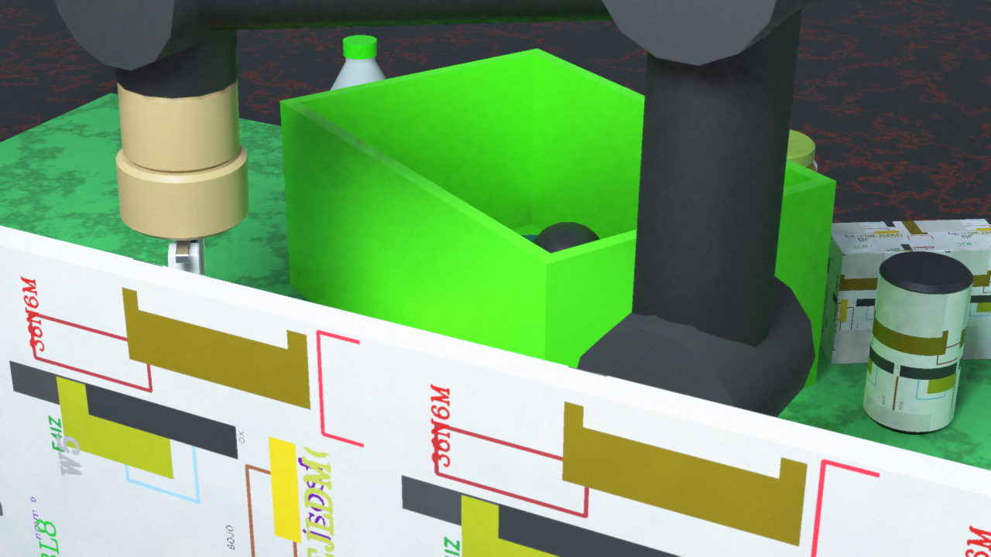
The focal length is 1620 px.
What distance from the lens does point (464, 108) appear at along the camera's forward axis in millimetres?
1436

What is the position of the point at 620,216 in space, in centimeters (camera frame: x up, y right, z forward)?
(5.3, 10.8, 140.6)

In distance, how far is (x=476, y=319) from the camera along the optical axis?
1.15 meters

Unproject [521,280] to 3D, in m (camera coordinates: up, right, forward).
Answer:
(-0.001, 0.017, 1.088)

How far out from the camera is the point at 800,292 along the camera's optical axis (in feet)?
3.97

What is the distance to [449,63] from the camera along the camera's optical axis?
3.97 m

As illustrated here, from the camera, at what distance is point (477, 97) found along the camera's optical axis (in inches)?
56.67

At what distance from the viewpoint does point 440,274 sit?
118.0cm

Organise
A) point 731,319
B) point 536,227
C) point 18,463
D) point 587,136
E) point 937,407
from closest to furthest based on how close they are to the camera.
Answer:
1. point 731,319
2. point 18,463
3. point 937,407
4. point 587,136
5. point 536,227

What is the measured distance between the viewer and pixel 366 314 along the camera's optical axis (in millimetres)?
1301

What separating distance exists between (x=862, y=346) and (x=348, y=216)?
419 millimetres

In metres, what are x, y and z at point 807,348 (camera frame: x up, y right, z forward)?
(-0.039, 0.175, 0.912)

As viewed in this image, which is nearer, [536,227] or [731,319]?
[731,319]

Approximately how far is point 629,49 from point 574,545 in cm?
336.9

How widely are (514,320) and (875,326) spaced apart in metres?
0.27

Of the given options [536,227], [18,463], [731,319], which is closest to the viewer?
[731,319]

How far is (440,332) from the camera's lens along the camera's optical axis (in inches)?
47.32

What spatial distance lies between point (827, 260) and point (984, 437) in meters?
0.17

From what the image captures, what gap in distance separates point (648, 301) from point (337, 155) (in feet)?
1.56

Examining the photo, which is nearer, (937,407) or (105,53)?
(105,53)

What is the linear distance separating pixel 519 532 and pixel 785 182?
50.0cm

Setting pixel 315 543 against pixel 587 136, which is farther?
pixel 587 136

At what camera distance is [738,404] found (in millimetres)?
837
